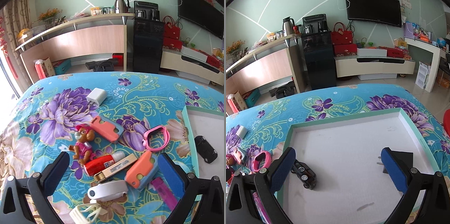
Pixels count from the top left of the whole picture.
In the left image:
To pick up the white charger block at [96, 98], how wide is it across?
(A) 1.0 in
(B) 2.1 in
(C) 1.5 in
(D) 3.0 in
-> (B) 2.1 in
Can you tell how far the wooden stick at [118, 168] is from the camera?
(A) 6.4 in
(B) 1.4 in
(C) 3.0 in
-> (A) 6.4 in
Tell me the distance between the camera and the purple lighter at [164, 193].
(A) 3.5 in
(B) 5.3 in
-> (B) 5.3 in
